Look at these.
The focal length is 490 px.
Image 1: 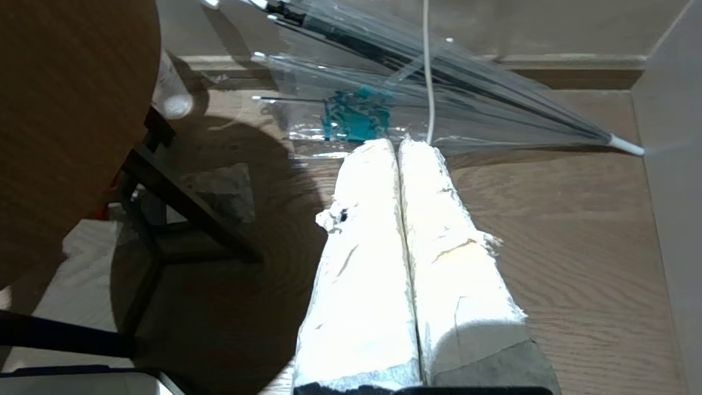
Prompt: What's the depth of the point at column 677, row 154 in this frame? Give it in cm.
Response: Approximately 66.2 centimeters

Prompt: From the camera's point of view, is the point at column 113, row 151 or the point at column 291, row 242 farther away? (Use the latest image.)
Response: The point at column 291, row 242

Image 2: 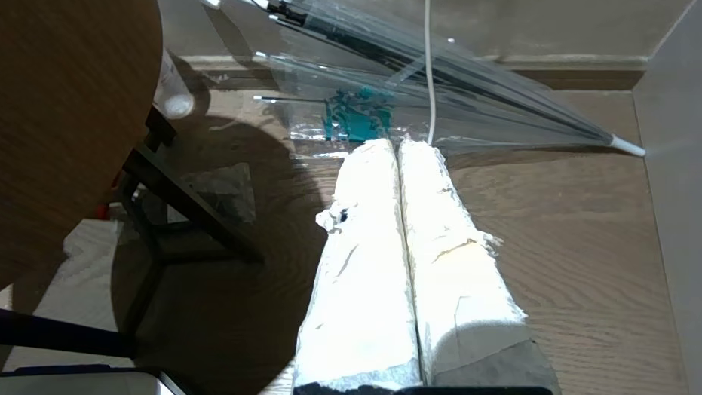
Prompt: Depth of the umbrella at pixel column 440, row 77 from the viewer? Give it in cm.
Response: Approximately 66.4 centimeters

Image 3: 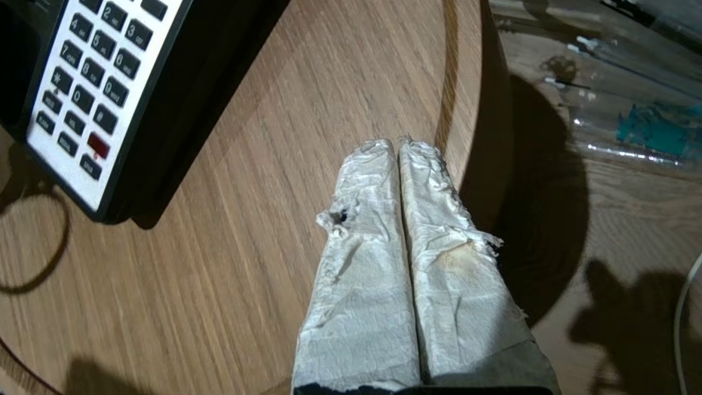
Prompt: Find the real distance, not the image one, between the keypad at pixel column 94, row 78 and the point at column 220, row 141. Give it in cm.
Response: Approximately 6.9 centimeters

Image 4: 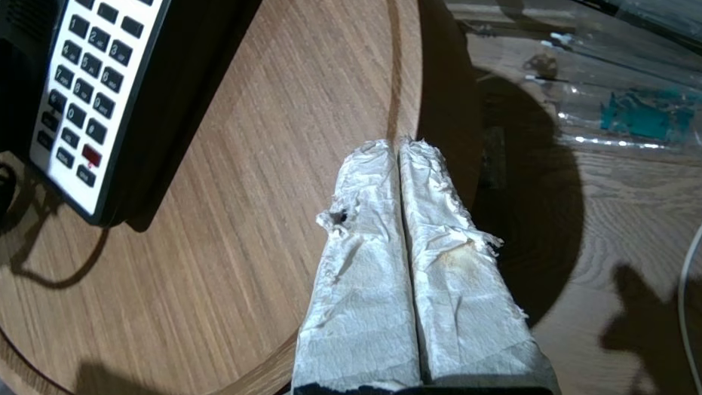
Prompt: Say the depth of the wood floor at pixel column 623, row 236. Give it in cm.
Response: Approximately 70.4 centimeters

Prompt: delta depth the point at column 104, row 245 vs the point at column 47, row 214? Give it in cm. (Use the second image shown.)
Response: Approximately 49.3 centimeters

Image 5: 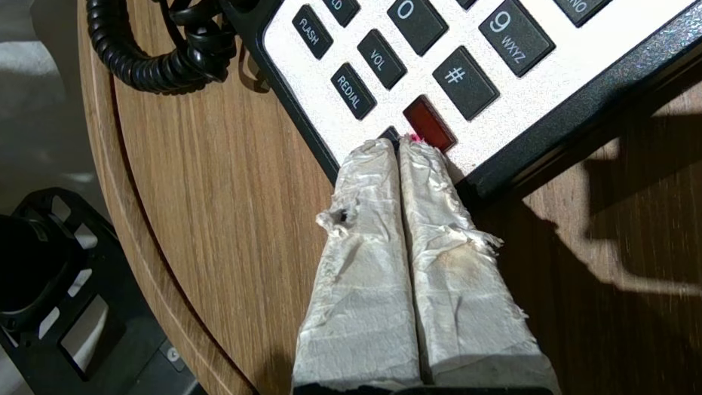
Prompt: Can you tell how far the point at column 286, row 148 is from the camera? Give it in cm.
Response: Approximately 19.0 centimeters

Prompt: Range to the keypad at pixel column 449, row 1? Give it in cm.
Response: Approximately 11.2 centimeters

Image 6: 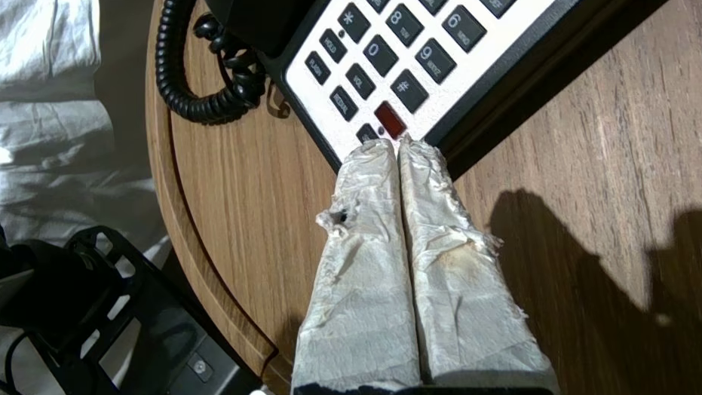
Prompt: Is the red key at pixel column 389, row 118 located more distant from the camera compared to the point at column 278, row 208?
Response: No

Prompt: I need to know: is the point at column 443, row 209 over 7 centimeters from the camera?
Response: Yes

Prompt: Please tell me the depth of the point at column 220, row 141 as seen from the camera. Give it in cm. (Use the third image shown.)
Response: Approximately 26.0 centimeters

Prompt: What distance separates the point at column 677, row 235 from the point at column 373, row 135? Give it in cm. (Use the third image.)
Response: Approximately 63.2 centimeters

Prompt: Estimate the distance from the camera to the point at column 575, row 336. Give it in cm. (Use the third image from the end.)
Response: Approximately 72.9 centimeters

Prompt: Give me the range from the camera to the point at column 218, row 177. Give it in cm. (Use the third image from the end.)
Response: Approximately 27.7 centimeters

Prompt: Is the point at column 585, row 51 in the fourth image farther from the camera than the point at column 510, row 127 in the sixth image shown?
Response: Yes

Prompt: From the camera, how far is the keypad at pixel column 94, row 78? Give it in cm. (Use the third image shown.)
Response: Approximately 24.3 centimeters

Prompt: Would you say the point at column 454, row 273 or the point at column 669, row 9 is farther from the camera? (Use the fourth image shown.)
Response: The point at column 669, row 9

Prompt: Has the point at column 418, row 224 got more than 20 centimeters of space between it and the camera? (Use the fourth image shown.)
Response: No

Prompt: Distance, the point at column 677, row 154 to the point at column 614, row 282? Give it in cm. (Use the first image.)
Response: Approximately 20.1 centimeters

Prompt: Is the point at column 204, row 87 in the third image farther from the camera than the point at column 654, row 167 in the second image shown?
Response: No

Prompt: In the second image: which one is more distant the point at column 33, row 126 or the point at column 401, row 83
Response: The point at column 401, row 83

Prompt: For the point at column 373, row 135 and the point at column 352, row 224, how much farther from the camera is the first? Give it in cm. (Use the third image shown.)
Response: Approximately 13.0 centimeters

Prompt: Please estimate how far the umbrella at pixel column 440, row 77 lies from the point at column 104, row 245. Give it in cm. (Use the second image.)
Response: Approximately 59.1 centimeters

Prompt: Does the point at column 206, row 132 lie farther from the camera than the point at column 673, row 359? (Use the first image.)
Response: Yes

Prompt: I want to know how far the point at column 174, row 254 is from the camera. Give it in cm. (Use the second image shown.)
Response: Approximately 75.4 centimeters

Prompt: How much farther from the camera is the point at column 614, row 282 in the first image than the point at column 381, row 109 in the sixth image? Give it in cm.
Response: 50.8 centimeters

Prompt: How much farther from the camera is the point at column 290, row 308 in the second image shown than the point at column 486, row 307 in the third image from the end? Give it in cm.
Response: 65.3 centimeters

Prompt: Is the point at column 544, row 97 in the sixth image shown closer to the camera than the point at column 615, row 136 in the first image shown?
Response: Yes

